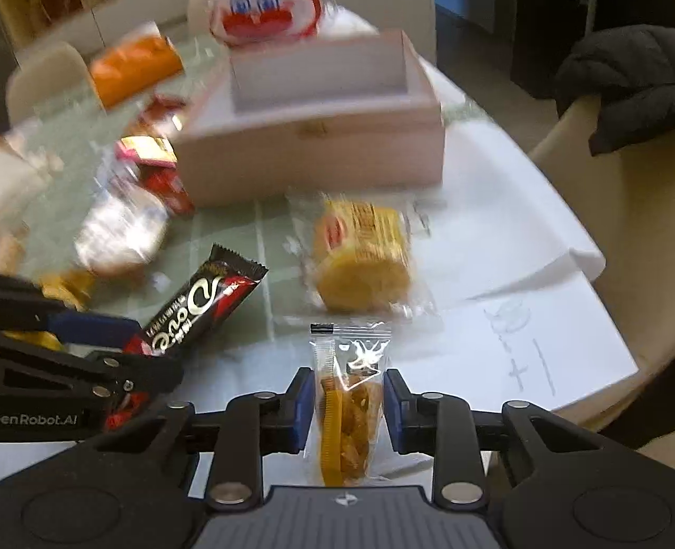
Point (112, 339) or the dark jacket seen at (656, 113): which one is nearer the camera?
Point (112, 339) is in front.
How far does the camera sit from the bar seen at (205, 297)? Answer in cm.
That's 20 cm.
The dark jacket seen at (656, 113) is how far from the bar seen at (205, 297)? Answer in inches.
approx 21 in
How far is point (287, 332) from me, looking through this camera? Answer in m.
It's roughly 0.22 m from the lens.
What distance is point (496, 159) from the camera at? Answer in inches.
Looks like 12 in.
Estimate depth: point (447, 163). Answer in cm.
The camera is 30 cm from point (447, 163).
